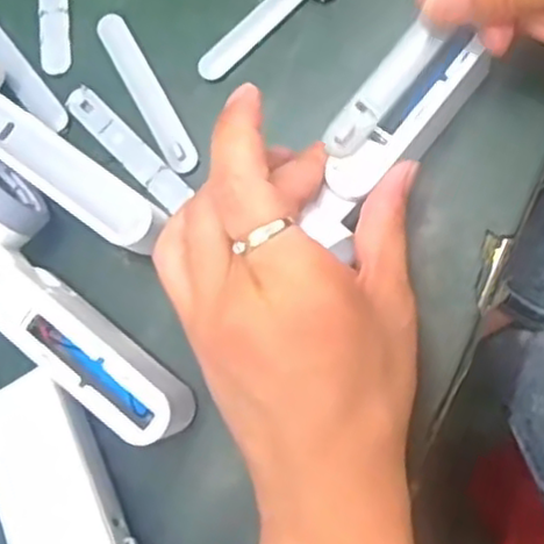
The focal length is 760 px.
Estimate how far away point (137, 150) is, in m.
0.368
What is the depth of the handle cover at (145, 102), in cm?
37.7
